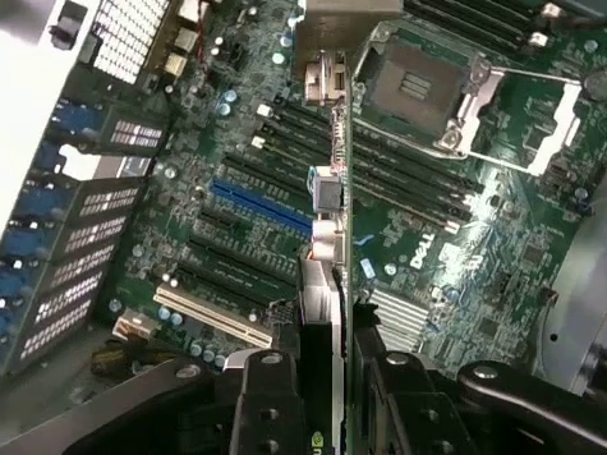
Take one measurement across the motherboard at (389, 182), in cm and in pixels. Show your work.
Real span ≈ 29.4 cm
Endpoints: (169, 98), (567, 251)
Span in pixels = sqrt((567 - 169)^2 + (251 - 98)^2) = 426 px
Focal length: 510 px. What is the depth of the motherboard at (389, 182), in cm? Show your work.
Distance = focal length * real span / span in pixels = 510 * 29.4 / 426 = 35.2 cm
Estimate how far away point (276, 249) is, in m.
0.35
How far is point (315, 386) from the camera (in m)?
0.13
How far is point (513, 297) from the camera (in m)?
0.35
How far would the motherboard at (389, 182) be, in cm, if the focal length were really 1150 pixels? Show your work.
Distance = focal length * real span / span in pixels = 1150 * 29.4 / 426 = 79.4 cm
